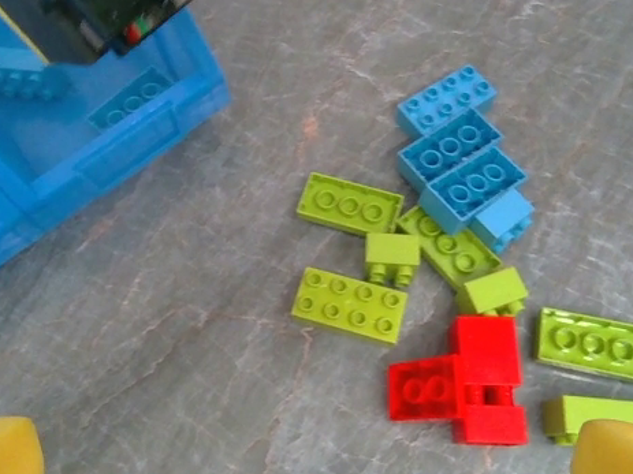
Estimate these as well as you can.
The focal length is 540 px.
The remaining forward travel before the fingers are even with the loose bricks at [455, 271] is 0.228 m.
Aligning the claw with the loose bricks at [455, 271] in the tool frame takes 0.094 m to the right and 0.090 m down.
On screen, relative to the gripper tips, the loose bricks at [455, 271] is higher.
